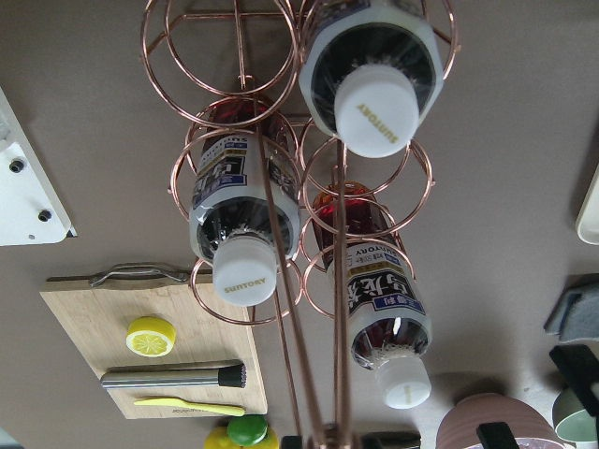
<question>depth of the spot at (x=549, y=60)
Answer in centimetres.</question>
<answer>I'd estimate 35.6 centimetres.</answer>
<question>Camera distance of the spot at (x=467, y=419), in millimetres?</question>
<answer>The depth is 663 millimetres.</answer>
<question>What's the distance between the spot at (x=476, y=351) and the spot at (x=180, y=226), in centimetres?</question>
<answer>It's about 45.4 centimetres.</answer>
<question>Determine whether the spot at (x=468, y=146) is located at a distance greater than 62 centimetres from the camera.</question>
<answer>no</answer>
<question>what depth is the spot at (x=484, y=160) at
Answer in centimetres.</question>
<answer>Around 41.8 centimetres.</answer>
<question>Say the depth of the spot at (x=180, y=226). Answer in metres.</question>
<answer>0.464 metres.</answer>
